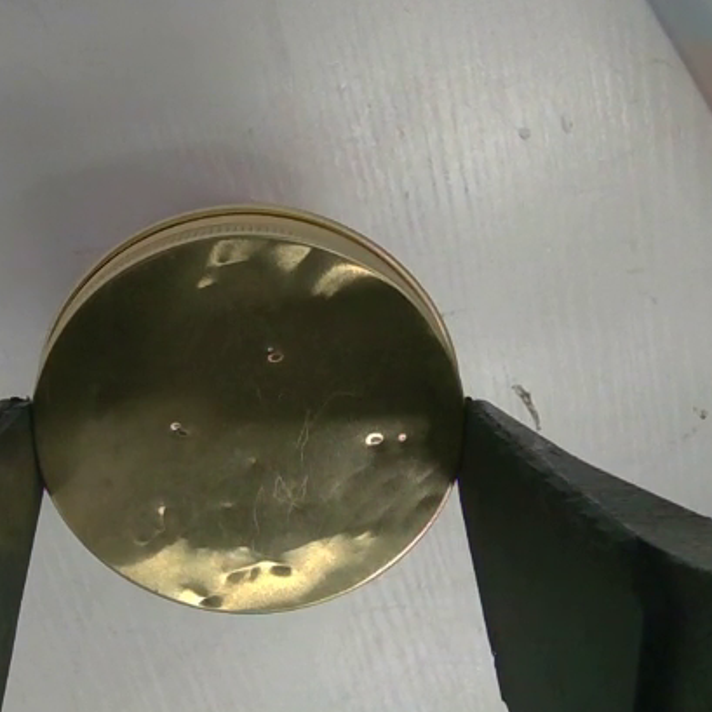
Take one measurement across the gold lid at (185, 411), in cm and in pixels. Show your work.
Real size: about 7.6 cm
Edges: (33, 411), (460, 411)
Size in pixels = 460 - 33 = 427 px
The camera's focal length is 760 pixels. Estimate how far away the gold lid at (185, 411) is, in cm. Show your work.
Distance = focal length * real size / size in pixels = 760 * 7.6 / 427 = 13.5 cm
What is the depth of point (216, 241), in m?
0.125
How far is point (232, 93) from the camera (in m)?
0.201
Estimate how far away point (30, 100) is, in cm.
19.9
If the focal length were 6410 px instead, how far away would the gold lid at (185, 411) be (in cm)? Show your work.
Distance = focal length * real size / size in pixels = 6410 * 7.6 / 427 = 114.1 cm
